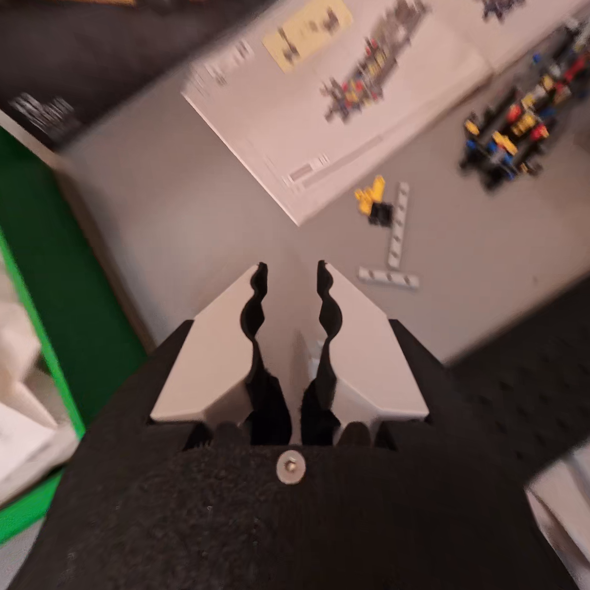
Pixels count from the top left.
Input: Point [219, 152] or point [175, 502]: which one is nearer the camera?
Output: That would be point [175, 502].
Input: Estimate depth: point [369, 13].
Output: 261 millimetres, roughly.
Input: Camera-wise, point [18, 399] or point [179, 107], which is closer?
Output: The nearer one is point [18, 399].
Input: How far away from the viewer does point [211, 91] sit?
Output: Somewhere near 264 millimetres.
